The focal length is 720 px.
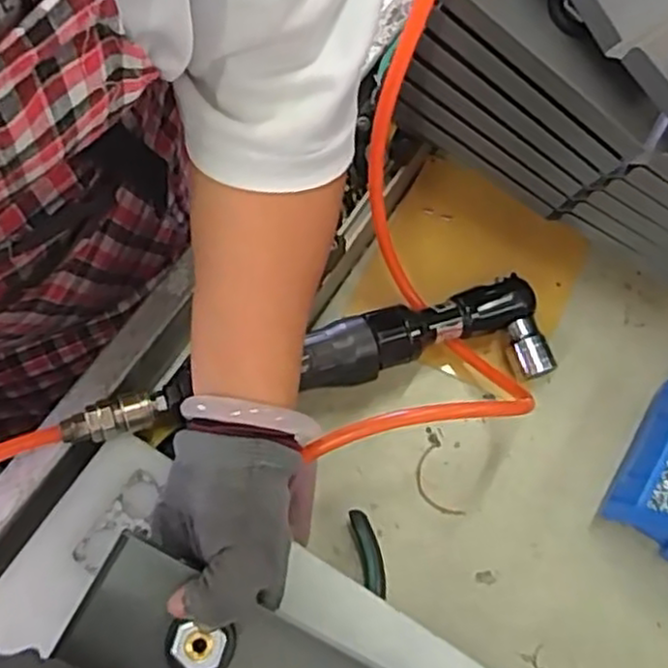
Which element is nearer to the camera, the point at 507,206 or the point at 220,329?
the point at 220,329

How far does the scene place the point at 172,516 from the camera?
354 mm

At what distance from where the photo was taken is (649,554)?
18.26 inches

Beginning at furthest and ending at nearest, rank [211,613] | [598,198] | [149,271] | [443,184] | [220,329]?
1. [443,184]
2. [149,271]
3. [598,198]
4. [220,329]
5. [211,613]

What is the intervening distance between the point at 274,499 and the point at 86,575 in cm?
12.9

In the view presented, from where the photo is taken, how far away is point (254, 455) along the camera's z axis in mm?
338

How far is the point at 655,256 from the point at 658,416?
112 mm

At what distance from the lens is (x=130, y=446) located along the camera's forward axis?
0.413 metres

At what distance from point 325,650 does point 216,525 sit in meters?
0.082

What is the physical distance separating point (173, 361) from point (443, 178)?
0.252 meters

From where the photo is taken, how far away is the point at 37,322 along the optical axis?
41.7 centimetres

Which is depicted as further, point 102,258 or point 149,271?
point 149,271

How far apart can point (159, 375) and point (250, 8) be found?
0.258 meters

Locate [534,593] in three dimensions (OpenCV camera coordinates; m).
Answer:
(0.124, 0.159, 0.452)

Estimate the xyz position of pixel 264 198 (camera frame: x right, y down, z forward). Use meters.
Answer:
(-0.031, -0.062, 0.327)

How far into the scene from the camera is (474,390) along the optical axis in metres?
0.497

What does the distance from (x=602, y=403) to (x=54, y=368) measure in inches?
15.34

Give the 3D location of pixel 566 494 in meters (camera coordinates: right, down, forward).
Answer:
(0.153, 0.104, 0.476)

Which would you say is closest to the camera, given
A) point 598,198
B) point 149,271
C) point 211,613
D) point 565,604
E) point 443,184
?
point 211,613

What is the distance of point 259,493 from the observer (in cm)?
33.2

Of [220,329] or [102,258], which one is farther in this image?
[102,258]

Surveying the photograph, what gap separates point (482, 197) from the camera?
557 millimetres

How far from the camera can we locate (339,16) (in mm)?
298
